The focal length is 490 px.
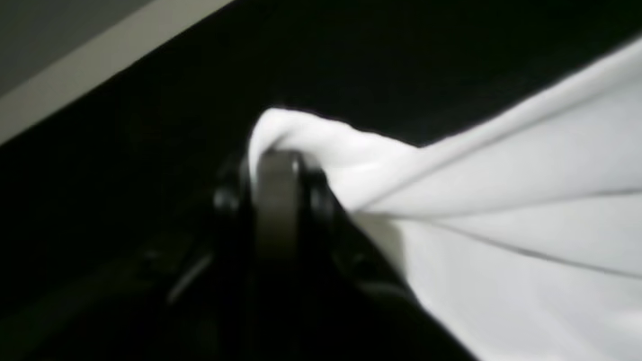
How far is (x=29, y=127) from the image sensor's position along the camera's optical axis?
15.13 inches

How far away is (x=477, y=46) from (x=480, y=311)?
0.142 m

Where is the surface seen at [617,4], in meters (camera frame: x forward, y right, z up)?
(0.250, 0.136, 0.081)

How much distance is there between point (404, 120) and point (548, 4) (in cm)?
9.0

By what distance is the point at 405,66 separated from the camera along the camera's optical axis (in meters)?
0.277

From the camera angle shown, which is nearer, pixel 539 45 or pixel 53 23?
pixel 539 45

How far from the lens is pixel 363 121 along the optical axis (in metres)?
0.270

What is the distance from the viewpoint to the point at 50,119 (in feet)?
1.240

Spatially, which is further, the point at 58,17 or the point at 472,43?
the point at 58,17

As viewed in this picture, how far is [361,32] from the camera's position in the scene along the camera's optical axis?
0.300m

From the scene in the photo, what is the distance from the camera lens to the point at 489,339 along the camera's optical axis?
0.609 ft

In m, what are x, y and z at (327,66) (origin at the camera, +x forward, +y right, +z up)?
(0.298, 0.003, 0.066)

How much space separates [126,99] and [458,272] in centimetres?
27.0

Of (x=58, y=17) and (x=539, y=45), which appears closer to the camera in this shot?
(x=539, y=45)

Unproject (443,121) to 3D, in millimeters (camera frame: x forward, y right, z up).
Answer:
(253, 59, 28)

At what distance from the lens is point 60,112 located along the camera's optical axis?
37.8 centimetres

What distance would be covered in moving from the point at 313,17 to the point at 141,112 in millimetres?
135

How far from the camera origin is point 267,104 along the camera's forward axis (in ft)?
0.988

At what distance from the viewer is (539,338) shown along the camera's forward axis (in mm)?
185

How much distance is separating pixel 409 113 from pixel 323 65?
67 millimetres

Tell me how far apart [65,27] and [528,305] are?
0.387m
